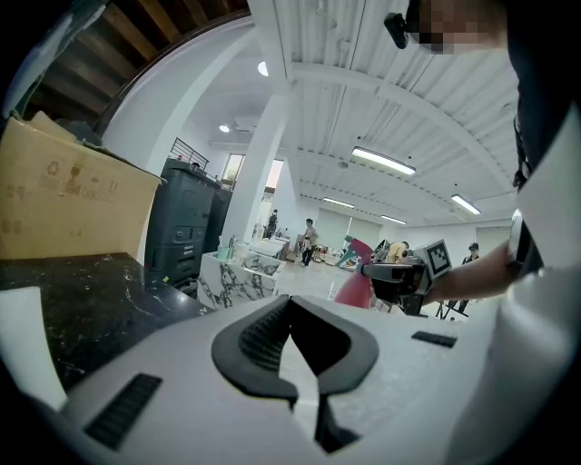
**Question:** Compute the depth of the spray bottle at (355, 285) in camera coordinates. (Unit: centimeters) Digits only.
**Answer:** 24

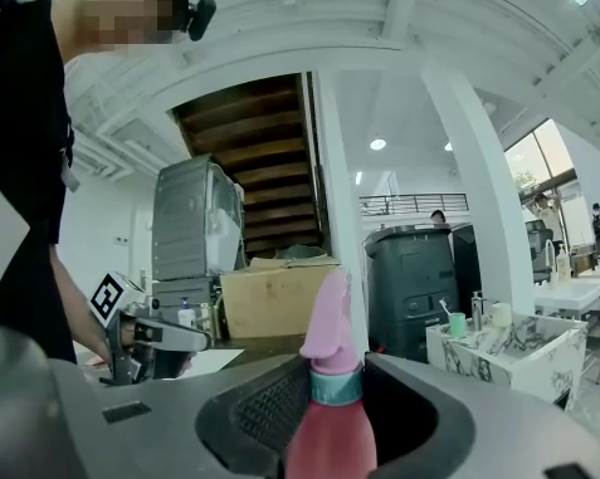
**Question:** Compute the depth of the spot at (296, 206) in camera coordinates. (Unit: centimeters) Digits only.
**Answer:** 250

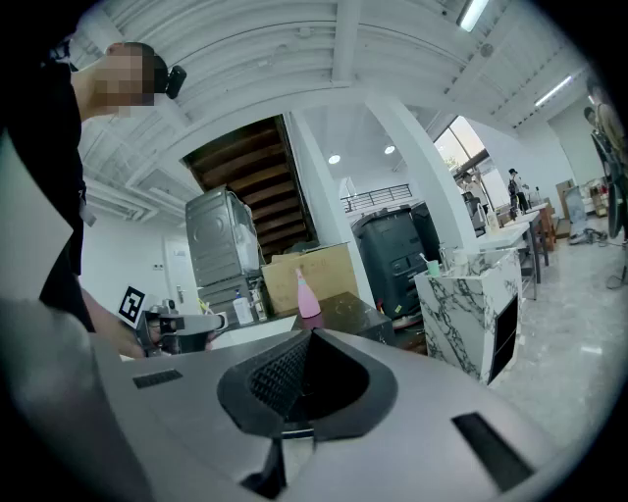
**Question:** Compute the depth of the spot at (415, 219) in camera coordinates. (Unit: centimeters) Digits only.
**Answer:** 137

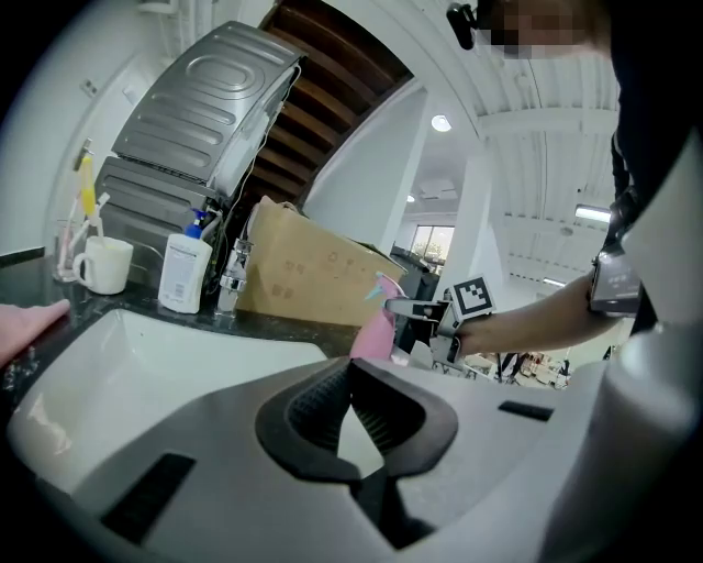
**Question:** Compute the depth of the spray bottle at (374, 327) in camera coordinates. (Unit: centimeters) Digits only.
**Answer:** 33

